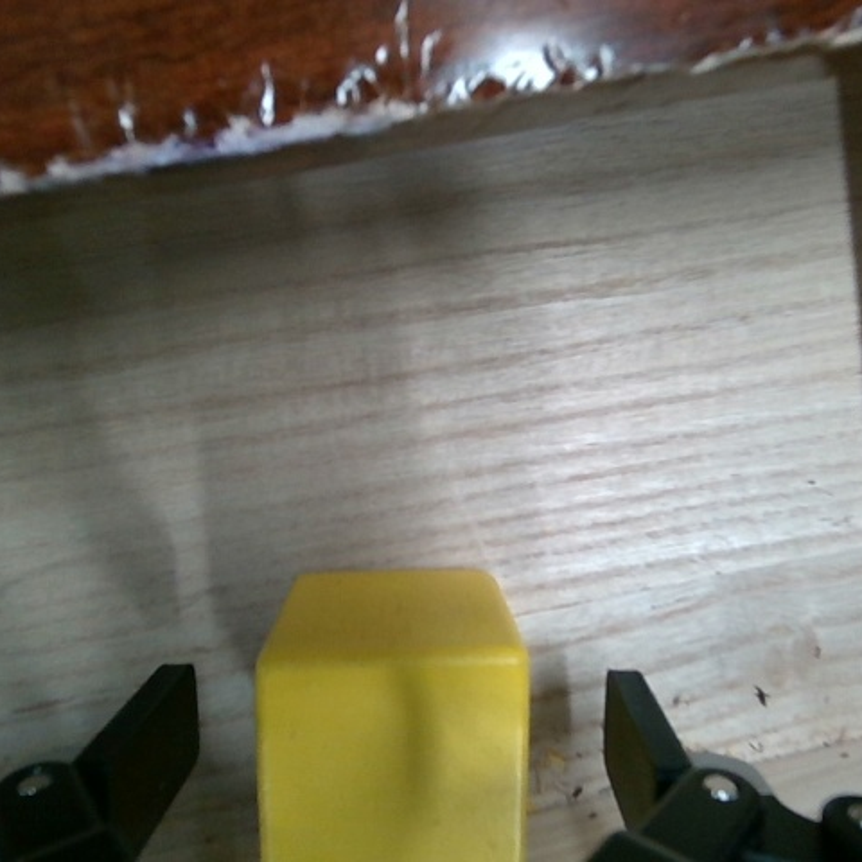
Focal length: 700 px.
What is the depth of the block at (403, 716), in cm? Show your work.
Actual size ≈ 4.8 cm
Edge pixels: (257, 716), (527, 716)
Size in the image = 527 − 257 = 270 px
Distance from the camera = focal length × actual size / size in the image = 700 × 4.8 / 270 = 12.4 cm
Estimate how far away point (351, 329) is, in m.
0.163
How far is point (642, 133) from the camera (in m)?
0.163
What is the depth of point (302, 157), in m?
0.082
